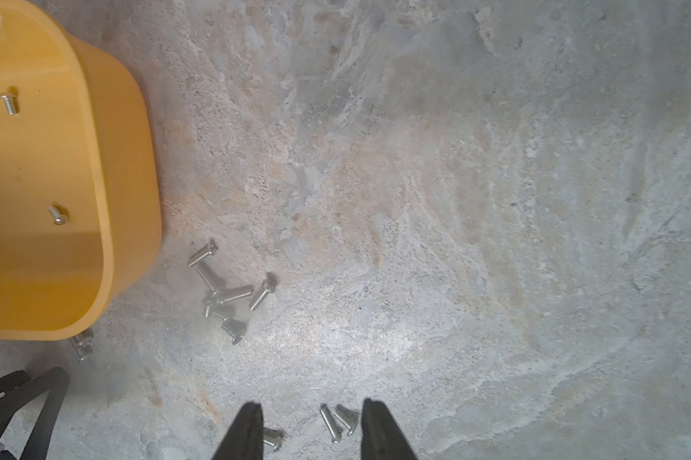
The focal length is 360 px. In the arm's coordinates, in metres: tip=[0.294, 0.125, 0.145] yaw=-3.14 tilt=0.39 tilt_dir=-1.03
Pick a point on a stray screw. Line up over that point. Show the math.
Stray screw: pixel (325, 413)
Where the gripper would land: (360, 269)
Gap right in the image ≈ -0.021 m
Gap up in the image ≈ -0.096 m
Image right, in the arm's axes = (cos(yaw), sin(yaw)) = (cos(-3.14), sin(-3.14)) = (-1.000, -0.002)
Image up, in the arm's axes = (-sin(yaw), cos(yaw)) = (0.002, -1.000)
Move = gap right · image right + gap up · image up = -0.021 · (-1.000, -0.002) + (-0.096) · (0.002, -1.000) = (0.021, 0.096) m
New position = tip + move = (0.294, 0.125) + (0.021, 0.096) = (0.315, 0.221) m
Length of the move = √(0.021² + 0.096²) = 0.098 m
Lined up before the move (within 0.02 m)? 0.098 ≥ 0.02, so no
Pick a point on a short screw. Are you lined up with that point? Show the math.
Short screw: pixel (207, 250)
Where the gripper would land: (360, 269)
Gap right in the image ≈ -0.101 m
Gap up in the image ≈ 0.007 m
Image right, in the arm's axes = (cos(yaw), sin(yaw)) = (cos(-3.14), sin(-3.14)) = (-1.000, -0.002)
Image up, in the arm's axes = (-sin(yaw), cos(yaw)) = (0.002, -1.000)
Move = gap right · image right + gap up · image up = -0.101 · (-1.000, -0.002) + 0.007 · (0.002, -1.000) = (0.101, -0.007) m
New position = tip + move = (0.294, 0.125) + (0.101, -0.007) = (0.395, 0.118) m
Length of the move = √(0.101² + (-0.007)²) = 0.101 m
Lined up (within 0.02 m)? 0.101 ≥ 0.02, so no
